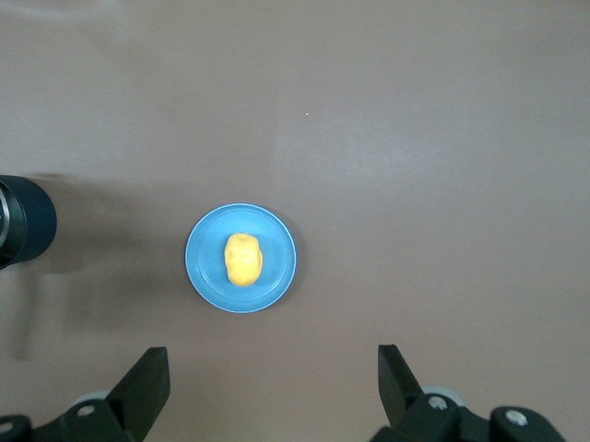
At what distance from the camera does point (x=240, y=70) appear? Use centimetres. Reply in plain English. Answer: Point (x=240, y=70) appears at a camera distance of 62.8 cm.
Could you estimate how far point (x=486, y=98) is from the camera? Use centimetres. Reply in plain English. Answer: The range from the camera to point (x=486, y=98) is 62.5 cm.
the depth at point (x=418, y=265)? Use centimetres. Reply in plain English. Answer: Point (x=418, y=265) has a depth from the camera of 65.4 cm.
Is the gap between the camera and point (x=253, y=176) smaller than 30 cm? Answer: No.
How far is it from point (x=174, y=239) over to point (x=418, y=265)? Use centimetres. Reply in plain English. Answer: Going straight from point (x=174, y=239) to point (x=418, y=265) covers 45.3 cm.
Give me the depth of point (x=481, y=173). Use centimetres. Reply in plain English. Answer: Looking through the camera, point (x=481, y=173) is about 63.6 cm away.
